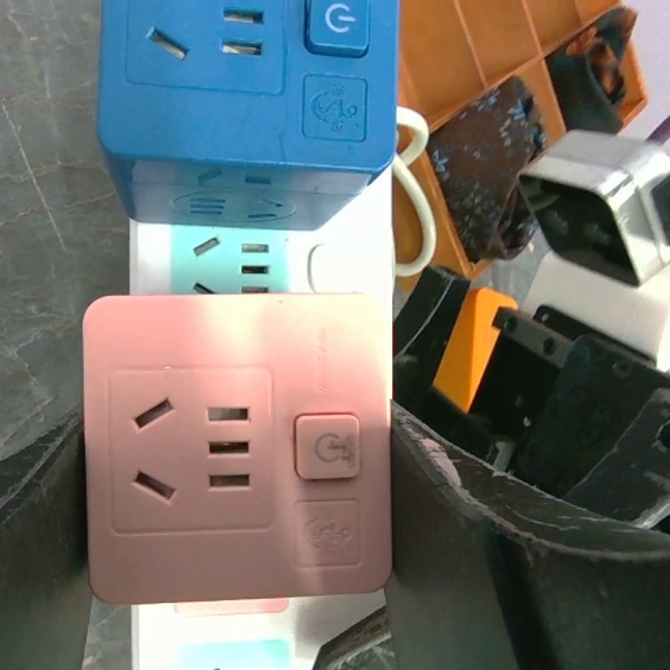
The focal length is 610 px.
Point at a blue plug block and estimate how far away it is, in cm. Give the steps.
Position in the image: (249, 90)
Opposite edges: (99, 115), (394, 115)
Span in pixels = 394 − 99 = 295 px
Actual span ≈ 5.3 cm
Depth = focal length × actual span ÷ span in pixels = 610 × 5.3 ÷ 295 = 11.0 cm
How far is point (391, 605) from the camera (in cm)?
12.9
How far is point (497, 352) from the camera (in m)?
0.234
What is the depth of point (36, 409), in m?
0.241
